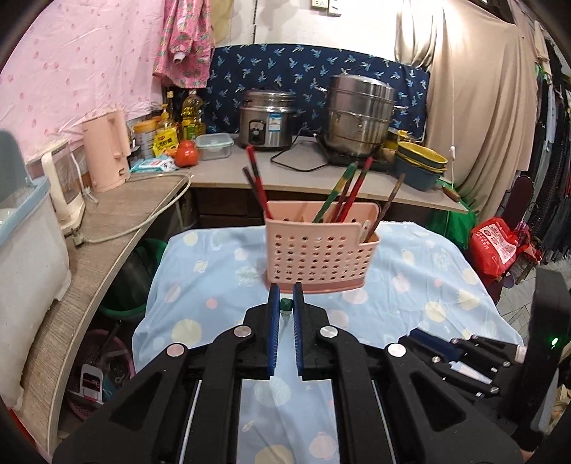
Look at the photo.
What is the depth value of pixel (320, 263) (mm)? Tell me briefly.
Pixel (320, 263) lies at roughly 339 millimetres from the camera.

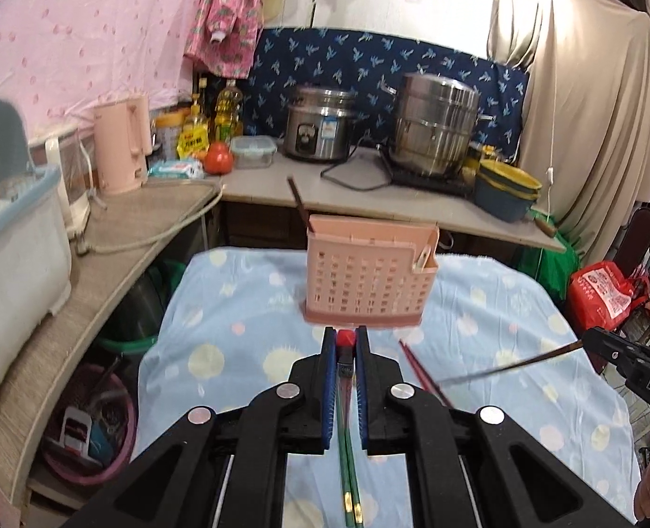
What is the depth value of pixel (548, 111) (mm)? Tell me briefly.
Pixel (548, 111) lies at roughly 772 millimetres from the camera.

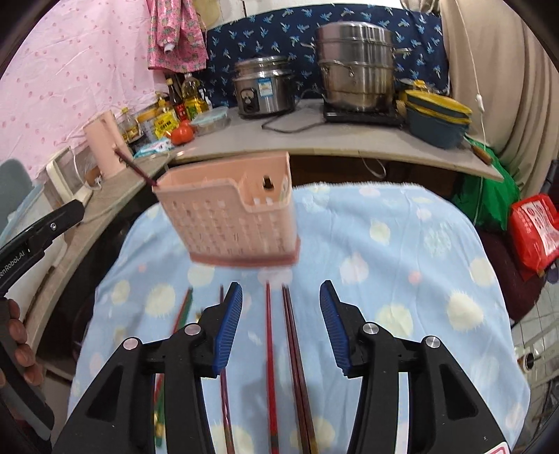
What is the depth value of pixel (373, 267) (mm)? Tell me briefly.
Pixel (373, 267) lies at roughly 279 millimetres from the camera.

